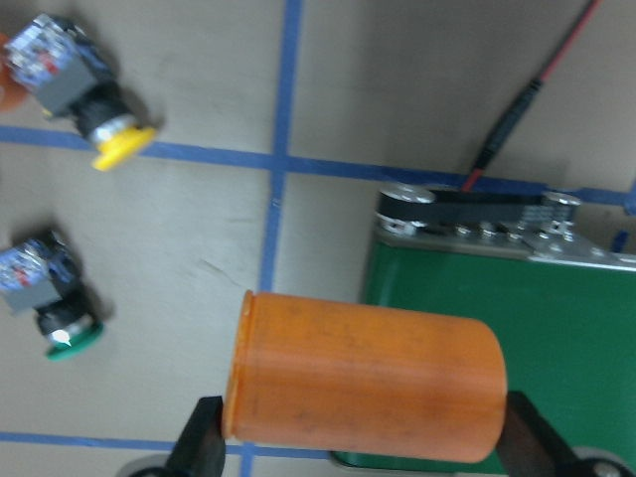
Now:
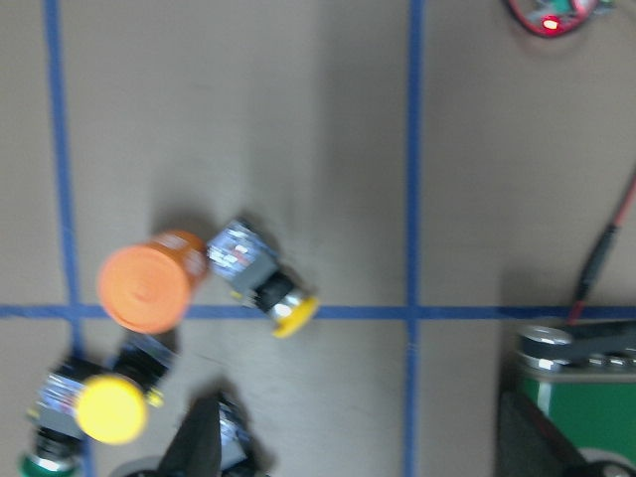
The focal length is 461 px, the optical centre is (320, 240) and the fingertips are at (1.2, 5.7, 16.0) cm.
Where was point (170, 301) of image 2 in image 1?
out of view
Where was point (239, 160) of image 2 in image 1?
out of view
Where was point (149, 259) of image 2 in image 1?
out of view
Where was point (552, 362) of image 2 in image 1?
[406, 223]
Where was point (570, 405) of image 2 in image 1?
[417, 275]
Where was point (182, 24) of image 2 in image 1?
out of view
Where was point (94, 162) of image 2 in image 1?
out of view
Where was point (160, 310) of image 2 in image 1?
out of view
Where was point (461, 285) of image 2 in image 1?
[341, 136]
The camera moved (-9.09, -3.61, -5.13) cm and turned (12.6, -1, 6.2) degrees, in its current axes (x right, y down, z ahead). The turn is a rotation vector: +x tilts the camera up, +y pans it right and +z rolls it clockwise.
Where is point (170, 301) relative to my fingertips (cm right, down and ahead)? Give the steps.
Same point in image 1: out of view, so can't triangulate
Estimated depth: about 25.0 cm
Right of the camera = (x - centre x) * depth / focal length = (170 - 320) * 25.0 / 461 = -8.1 cm
Down from the camera = (y - centre y) * depth / focal length = (301 - 240) * 25.0 / 461 = 3.3 cm
Offset = (right, down, depth) - fingertips = (-8.1, 3.3, 25.0) - (1.2, 5.7, 16.0) = (-9.3, -2.4, 9.0) cm
Would the fingertips close on that exact spot? no
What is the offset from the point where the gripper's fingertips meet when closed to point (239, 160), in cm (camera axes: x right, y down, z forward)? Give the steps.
Same point in image 1: out of view, so can't triangulate
Estimated depth: about 31.8 cm
Right of the camera = (x - centre x) * depth / focal length = (239 - 320) * 31.8 / 461 = -5.6 cm
Down from the camera = (y - centre y) * depth / focal length = (160 - 240) * 31.8 / 461 = -5.5 cm
Offset = (right, down, depth) - fingertips = (-5.6, -5.5, 31.8) - (1.2, 5.7, 16.0) = (-6.8, -11.2, 15.8) cm
Would the fingertips close on that exact spot? no
